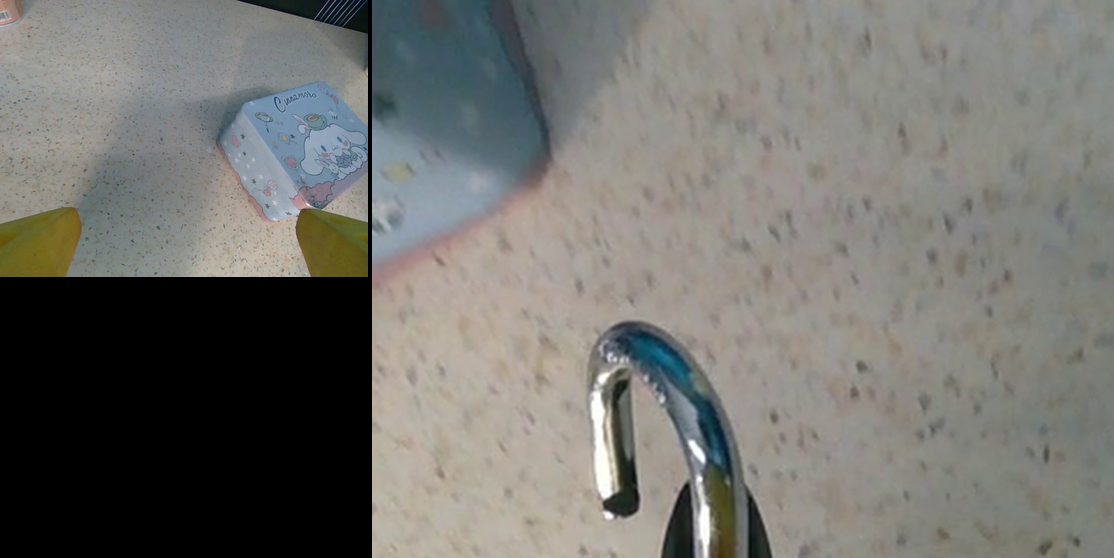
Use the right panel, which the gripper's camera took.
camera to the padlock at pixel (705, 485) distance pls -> 9.1 cm.
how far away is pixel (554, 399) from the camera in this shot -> 21.0 cm.
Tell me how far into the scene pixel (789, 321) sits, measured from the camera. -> 18.9 cm.
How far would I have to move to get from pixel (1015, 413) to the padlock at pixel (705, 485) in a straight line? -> 9.3 cm.
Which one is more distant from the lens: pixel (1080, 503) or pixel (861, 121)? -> Pixel (861, 121).
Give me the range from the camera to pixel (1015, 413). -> 16.7 cm.
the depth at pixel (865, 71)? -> 19.2 cm.
